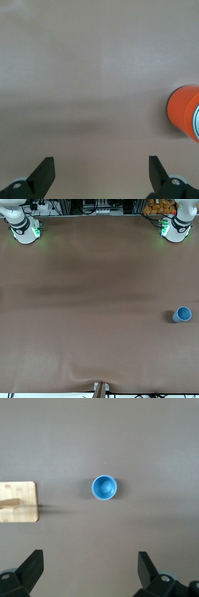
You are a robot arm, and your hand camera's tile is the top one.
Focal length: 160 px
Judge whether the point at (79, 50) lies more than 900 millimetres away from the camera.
no
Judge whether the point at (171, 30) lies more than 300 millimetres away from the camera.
yes
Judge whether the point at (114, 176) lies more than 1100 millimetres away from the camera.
no
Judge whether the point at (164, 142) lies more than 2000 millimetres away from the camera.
no
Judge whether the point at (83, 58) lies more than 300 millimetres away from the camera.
yes
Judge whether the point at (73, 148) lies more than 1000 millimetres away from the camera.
no
